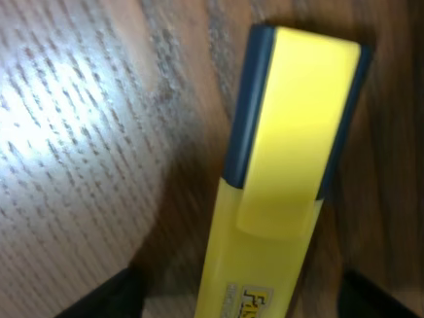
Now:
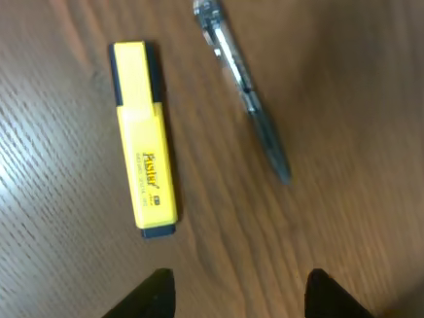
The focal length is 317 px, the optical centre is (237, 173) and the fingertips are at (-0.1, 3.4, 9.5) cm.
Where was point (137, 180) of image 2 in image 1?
out of view
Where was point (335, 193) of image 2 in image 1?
out of view
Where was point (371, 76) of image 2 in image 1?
out of view
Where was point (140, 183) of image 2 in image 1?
out of view
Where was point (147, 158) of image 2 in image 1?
[249, 300]
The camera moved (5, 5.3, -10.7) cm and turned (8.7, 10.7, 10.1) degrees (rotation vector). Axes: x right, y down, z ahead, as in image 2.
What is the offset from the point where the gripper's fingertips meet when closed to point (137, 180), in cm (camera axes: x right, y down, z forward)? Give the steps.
In image 1: out of view, so can't triangulate
Depth ≈ 19.1 cm
Right of the camera = (x - centre x) * depth / focal length = (137 - 237) * 19.1 / 317 = -6.0 cm
Down from the camera = (y - centre y) * depth / focal length = (180 - 173) * 19.1 / 317 = 0.4 cm
From the fingertips = (right, down, depth) - fingertips = (-6.0, 0.4, 19.1) - (-0.1, 3.4, 9.5) = (-5.9, -3.0, 9.6) cm
Between the fingers? no
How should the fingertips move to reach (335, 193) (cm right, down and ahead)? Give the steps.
In image 1: out of view, so can't triangulate
Depth ≈ 24.1 cm
Right of the camera = (x - centre x) * depth / focal length = (335 - 237) * 24.1 / 317 = 7.5 cm
Down from the camera = (y - centre y) * depth / focal length = (193 - 173) * 24.1 / 317 = 1.5 cm
From the fingertips = (right, down, depth) - fingertips = (7.5, 1.5, 24.1) - (-0.1, 3.4, 9.5) = (7.6, -1.9, 14.6) cm
Between the fingers? no
